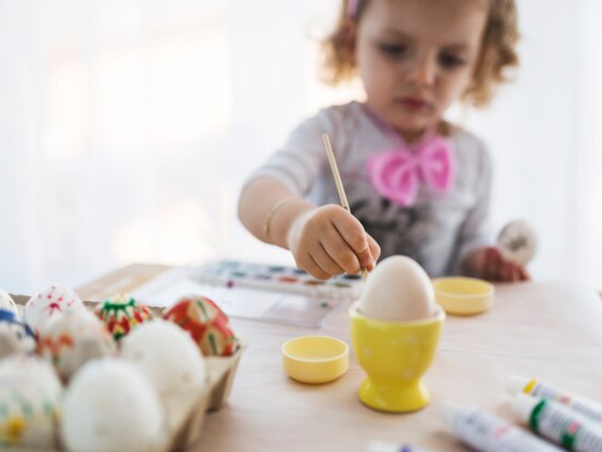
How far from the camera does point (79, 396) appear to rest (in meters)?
0.28

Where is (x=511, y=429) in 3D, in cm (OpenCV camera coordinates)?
(12, 11, 33)

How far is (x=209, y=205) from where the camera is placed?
1.35m

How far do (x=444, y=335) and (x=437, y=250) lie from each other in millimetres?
396

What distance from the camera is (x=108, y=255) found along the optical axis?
1447mm

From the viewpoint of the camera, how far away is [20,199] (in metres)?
1.40

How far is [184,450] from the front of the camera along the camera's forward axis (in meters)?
0.34

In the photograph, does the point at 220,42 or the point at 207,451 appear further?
the point at 220,42

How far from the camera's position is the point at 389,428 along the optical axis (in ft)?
1.21

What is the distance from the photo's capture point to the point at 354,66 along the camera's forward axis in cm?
100

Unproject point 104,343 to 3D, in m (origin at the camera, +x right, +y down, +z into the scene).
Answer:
(-0.11, 0.07, 0.34)

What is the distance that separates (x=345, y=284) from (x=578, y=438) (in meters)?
0.38

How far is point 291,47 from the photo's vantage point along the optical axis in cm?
124

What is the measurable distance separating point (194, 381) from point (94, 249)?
1196 millimetres

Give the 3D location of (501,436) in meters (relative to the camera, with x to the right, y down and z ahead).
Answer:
(0.11, 0.12, 0.33)

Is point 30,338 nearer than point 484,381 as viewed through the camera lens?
Yes

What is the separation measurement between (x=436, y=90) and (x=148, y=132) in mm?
726

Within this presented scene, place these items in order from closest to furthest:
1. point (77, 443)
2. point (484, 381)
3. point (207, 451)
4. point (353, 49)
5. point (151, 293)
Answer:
1. point (77, 443)
2. point (207, 451)
3. point (484, 381)
4. point (151, 293)
5. point (353, 49)

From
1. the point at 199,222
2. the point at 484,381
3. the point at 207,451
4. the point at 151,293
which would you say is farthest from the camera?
the point at 199,222

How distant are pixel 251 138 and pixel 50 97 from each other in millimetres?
474

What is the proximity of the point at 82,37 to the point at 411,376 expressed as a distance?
1.20m

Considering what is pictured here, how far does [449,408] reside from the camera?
1.18 feet

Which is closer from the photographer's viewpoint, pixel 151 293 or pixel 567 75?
pixel 151 293
